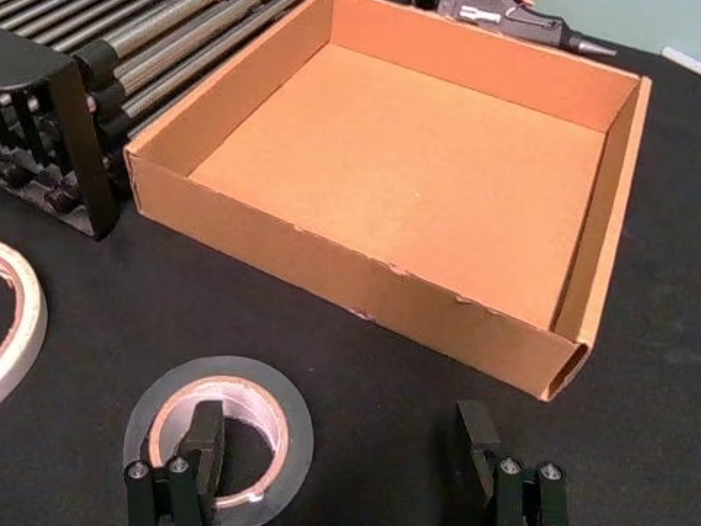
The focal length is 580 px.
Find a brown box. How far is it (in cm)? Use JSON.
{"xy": [408, 163], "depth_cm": 31.2}
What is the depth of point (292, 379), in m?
0.222
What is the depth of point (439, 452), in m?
0.206
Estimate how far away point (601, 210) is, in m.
0.263
